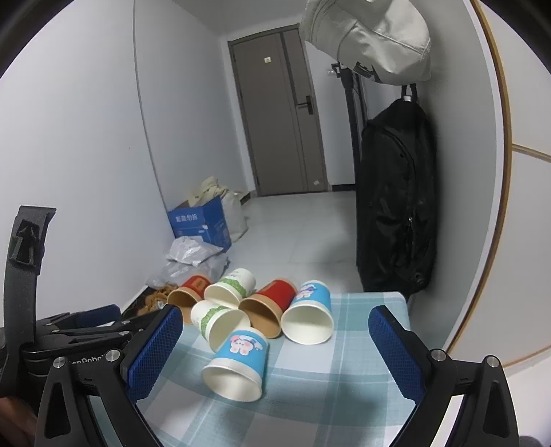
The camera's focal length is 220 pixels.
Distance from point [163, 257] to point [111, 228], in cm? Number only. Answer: 41.6
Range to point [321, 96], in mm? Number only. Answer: 2036
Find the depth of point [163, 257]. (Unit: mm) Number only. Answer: 1249
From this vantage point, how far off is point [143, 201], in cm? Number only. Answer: 113.3
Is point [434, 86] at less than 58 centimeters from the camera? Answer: Yes
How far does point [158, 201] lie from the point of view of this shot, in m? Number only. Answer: 1.253
